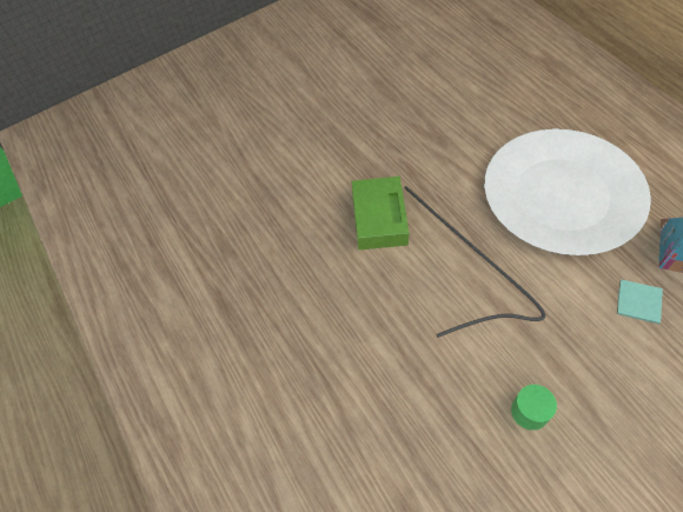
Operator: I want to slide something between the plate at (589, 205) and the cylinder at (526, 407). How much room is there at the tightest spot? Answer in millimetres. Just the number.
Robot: 184
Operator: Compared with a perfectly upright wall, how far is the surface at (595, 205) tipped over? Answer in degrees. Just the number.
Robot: 90
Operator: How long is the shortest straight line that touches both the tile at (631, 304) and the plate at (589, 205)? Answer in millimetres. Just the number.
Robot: 38
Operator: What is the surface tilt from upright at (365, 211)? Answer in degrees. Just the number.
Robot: 90
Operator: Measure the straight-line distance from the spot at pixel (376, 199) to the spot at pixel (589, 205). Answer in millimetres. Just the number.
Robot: 283
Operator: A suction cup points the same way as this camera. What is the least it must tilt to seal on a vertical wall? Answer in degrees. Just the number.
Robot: 59
